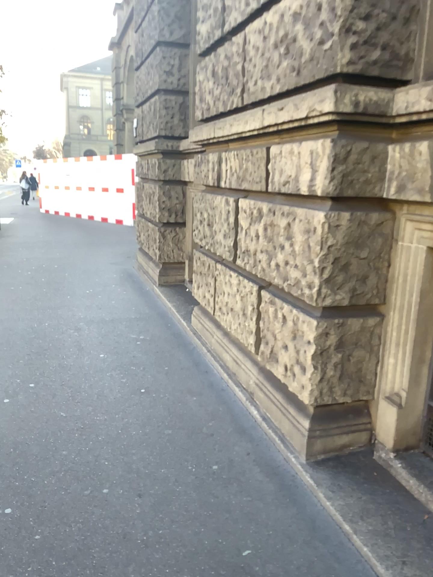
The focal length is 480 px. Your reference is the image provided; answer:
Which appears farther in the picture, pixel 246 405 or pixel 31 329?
pixel 31 329

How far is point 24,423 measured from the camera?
2828 millimetres

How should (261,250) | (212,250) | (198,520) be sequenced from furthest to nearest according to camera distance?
1. (212,250)
2. (261,250)
3. (198,520)

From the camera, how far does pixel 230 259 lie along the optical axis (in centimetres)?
338

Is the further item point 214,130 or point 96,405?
point 214,130

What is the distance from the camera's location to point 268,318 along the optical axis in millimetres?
2764

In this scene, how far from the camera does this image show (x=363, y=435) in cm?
246

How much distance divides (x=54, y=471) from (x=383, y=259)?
1.92 metres

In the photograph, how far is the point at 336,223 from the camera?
2162 mm

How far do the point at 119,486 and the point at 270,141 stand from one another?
197 centimetres

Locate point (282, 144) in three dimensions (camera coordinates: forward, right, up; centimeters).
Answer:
(258, 36, 75)

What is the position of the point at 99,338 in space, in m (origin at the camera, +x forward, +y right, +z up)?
(4.27, -1.04, -0.50)

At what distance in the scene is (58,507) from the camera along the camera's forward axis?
6.97 feet

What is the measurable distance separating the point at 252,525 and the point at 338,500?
40cm

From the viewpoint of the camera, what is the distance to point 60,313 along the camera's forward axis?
4988 mm

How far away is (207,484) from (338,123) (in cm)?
181

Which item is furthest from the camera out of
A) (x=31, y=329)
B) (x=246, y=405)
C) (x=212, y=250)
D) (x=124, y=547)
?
(x=31, y=329)

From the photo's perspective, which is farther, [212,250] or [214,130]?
[212,250]

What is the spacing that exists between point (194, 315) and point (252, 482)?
2255 mm

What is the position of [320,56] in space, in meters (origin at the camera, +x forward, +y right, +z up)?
(2.11, 0.46, 1.00)

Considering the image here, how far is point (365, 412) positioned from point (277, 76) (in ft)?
6.01

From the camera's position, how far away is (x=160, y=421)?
9.39ft

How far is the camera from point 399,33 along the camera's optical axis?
2.03 meters
